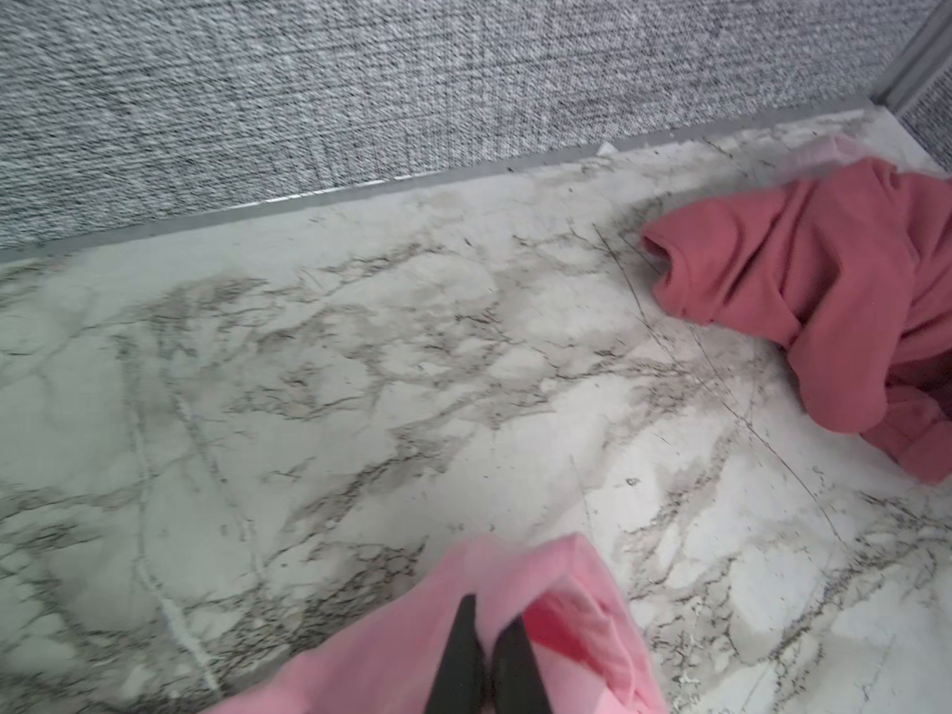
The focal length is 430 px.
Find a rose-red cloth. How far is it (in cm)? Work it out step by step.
Location: (867, 264)
Edge pixels: (825, 175), (886, 451)
Apparent size = sqrt((886 - 825)^2 + (451 - 175)^2) = 283 px
Real size ≈ 18.2 cm
Depth = focal length * real size / apparent size = 430 * 18.2 / 283 = 27.7 cm
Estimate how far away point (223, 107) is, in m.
0.324
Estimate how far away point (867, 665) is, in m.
0.253
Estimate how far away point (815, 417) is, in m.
0.299
